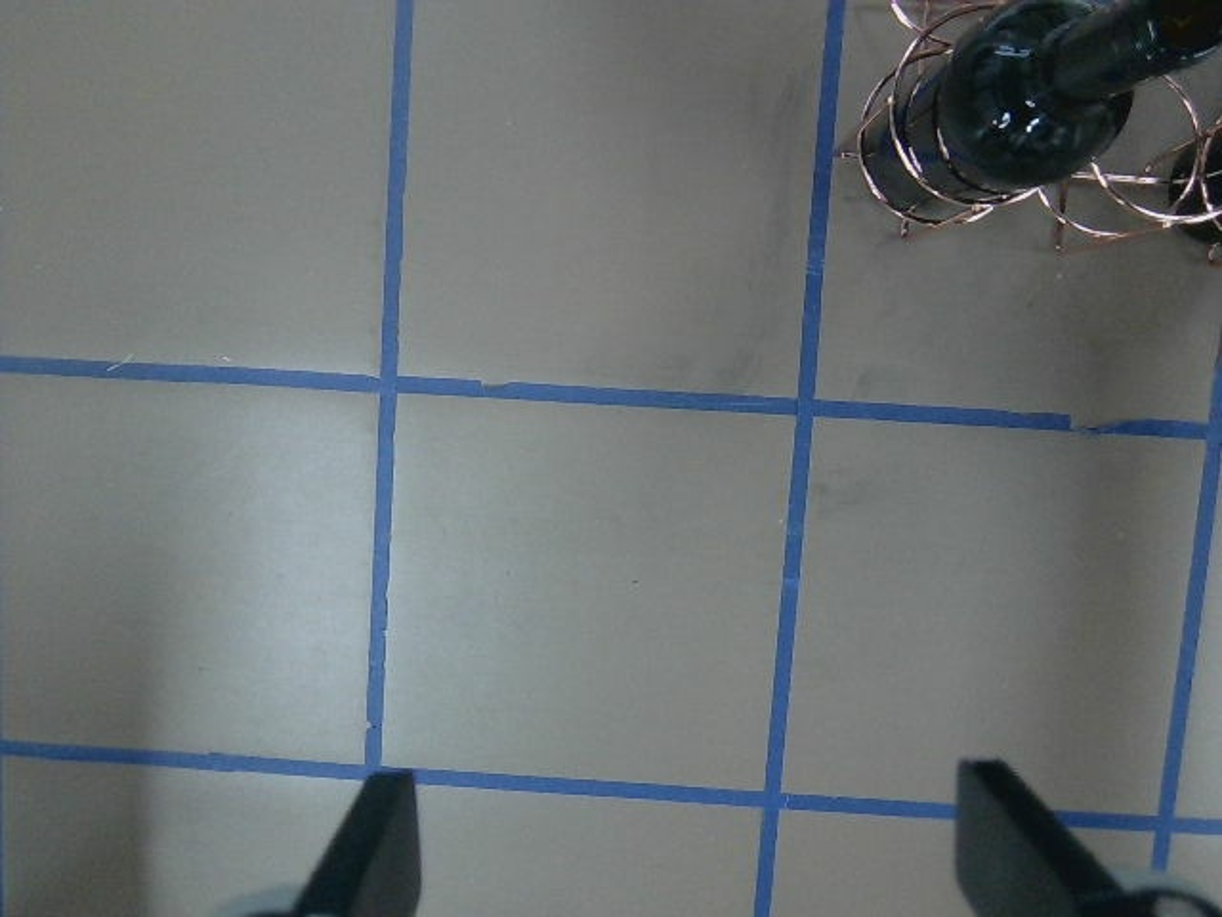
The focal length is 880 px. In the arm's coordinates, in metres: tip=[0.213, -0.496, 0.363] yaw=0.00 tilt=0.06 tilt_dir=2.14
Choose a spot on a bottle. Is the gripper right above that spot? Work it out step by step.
Bottle: at (1028, 96)
Spot straight below the gripper: (659, 532)
Offset right in the picture ≈ 0.136 m
Offset up in the picture ≈ 0.183 m
Picture right, in the arm's axes = (cos(yaw), sin(yaw)) = (cos(0.00), sin(0.00)) = (1.000, 0.000)
Picture up, in the arm's axes = (-sin(yaw), cos(yaw)) = (0.000, 1.000)
Move = offset right · picture right + offset up · picture up = 0.136 · (1.000, 0.000) + 0.183 · (0.000, 1.000) = (0.136, 0.183) m
New position = tip + move = (0.213, -0.496) + (0.136, 0.183) = (0.349, -0.313) m
Distance to move = √(0.136² + 0.183²) = 0.228 m
Lined up (within 0.02 m)? 0.228 ≥ 0.02, so no
